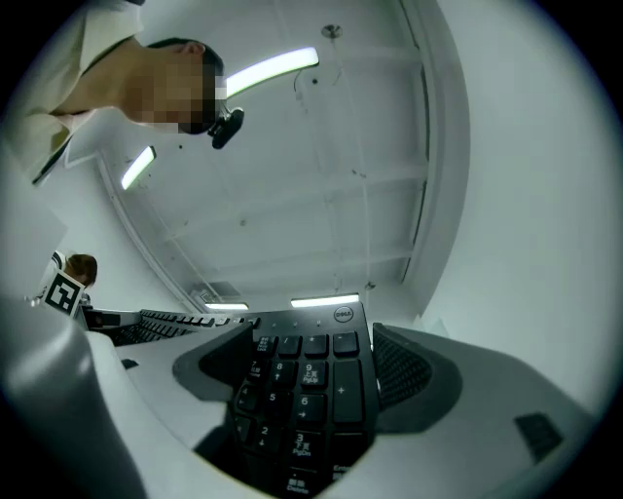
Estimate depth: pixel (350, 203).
Looks like 213.0 cm.
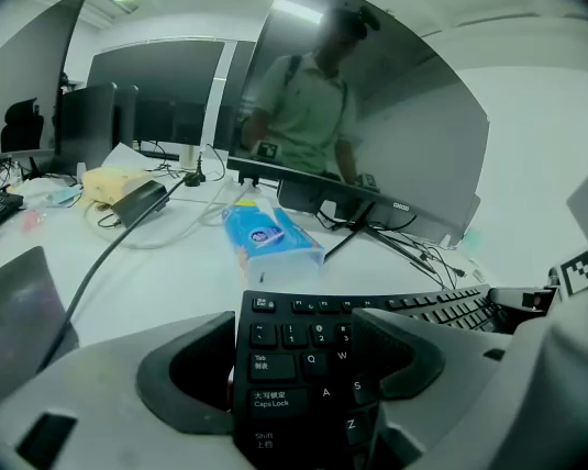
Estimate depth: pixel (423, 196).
Looks like 27.9 cm.
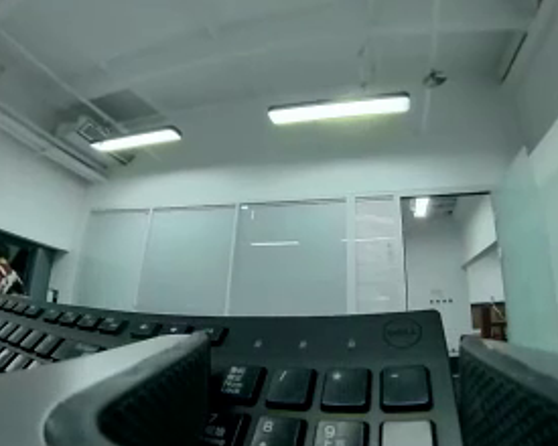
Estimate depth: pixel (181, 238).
Looks like 337.3 cm.
